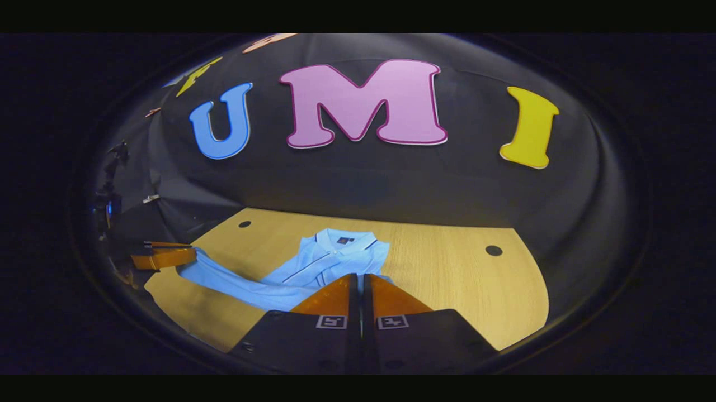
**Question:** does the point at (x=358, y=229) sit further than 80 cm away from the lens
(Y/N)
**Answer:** N

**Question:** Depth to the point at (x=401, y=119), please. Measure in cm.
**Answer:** Around 30 cm.

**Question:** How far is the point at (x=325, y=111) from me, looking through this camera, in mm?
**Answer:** That's 305 mm.

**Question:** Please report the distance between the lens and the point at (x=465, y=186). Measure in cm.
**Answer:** The depth is 40 cm.

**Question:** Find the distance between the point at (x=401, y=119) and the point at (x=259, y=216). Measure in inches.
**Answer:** Approximately 26 in.

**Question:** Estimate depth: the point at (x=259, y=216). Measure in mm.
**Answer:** The depth is 637 mm.

